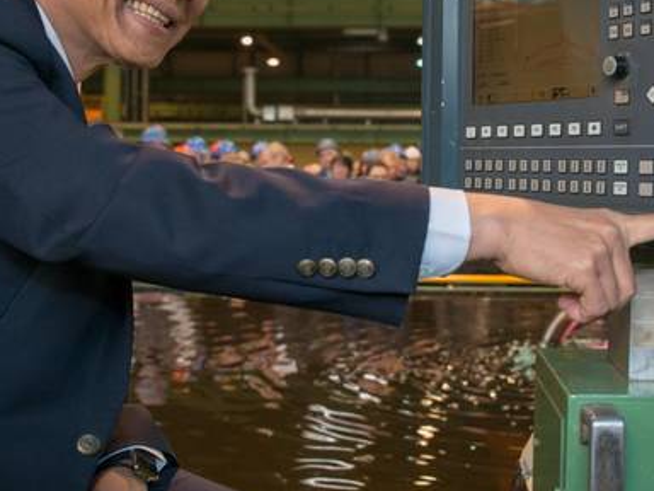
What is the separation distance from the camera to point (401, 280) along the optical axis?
0.86 metres

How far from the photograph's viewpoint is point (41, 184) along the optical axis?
2.68 ft

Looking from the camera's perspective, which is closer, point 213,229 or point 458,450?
point 213,229

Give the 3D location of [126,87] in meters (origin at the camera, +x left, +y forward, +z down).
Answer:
(2.30, 11.19, -1.83)

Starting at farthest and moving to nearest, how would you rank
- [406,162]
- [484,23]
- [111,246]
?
[406,162], [484,23], [111,246]

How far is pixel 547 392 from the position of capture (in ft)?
3.75

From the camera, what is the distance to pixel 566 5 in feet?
3.65

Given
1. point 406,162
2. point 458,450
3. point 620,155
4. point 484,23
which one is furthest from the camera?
point 406,162

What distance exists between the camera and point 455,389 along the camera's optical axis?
9.79 feet

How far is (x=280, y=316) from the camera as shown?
428cm

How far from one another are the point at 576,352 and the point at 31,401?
0.66m

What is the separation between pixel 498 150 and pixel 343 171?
24.6 feet

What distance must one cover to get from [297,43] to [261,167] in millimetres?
15950

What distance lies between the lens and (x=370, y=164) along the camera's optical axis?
28.6 feet

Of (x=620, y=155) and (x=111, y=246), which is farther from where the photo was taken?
(x=620, y=155)

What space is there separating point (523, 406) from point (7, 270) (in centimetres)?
210

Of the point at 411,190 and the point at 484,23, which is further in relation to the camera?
the point at 484,23

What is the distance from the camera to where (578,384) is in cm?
102

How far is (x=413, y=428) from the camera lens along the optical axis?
260 cm

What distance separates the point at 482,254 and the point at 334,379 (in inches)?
90.0

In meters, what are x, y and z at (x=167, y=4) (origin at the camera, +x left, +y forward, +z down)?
(0.18, 1.10, -0.28)

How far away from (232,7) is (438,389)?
24.1ft

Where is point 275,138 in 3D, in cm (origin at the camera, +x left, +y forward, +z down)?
(50, 952, -106)
